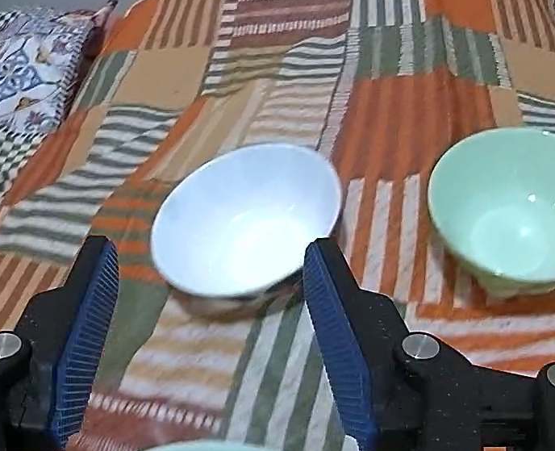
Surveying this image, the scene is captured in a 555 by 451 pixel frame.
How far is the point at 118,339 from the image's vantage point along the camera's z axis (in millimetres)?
363

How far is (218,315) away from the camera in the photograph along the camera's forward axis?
35.1cm

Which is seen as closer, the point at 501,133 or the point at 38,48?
the point at 501,133

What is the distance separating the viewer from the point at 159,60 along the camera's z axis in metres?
0.678

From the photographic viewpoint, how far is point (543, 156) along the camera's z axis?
0.349m

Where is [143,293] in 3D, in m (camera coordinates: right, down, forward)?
(-0.106, 0.056, 0.389)

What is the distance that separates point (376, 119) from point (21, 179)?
448 mm

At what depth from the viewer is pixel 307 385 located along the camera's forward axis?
0.998ft

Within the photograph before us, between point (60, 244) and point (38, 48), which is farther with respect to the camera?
point (38, 48)

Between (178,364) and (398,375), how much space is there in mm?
268

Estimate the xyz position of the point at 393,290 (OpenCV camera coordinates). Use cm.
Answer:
(8.0, 4.6, 33.8)

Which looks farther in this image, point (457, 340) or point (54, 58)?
point (54, 58)

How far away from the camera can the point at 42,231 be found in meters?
0.454

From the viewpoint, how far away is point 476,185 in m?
0.360

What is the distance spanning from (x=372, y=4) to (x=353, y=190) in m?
0.368

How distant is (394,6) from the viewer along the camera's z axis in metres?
0.620

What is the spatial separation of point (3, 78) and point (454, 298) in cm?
71.4

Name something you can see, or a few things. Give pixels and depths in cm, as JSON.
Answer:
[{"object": "white bowl", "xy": [245, 231], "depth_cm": 40.4}]
